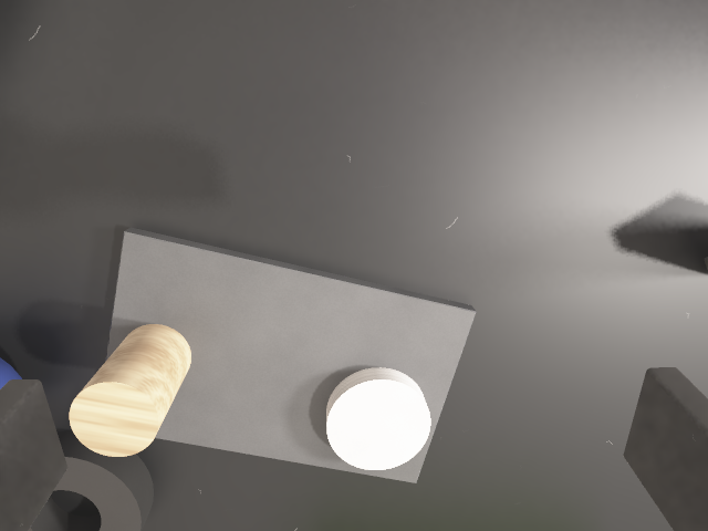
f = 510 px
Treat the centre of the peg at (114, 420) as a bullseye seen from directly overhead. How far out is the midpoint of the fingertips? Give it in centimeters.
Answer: 9.1 centimeters
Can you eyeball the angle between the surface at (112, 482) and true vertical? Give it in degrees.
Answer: 89°
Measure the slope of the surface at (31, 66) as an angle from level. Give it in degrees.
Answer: 0°
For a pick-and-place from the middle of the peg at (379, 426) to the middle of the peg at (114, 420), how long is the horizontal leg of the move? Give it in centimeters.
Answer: 10.3 centimeters
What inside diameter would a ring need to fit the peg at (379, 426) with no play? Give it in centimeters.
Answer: 4.7 centimeters
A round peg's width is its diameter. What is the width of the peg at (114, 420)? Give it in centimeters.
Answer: 3.0 centimeters
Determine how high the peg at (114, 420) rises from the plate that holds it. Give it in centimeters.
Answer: 4.9 centimeters
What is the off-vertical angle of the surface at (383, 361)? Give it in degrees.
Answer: 90°
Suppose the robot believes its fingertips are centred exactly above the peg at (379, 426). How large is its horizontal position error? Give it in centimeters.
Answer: 8.4 centimeters
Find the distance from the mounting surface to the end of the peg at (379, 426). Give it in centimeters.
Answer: 1.1 centimeters
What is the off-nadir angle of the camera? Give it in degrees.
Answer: 17°
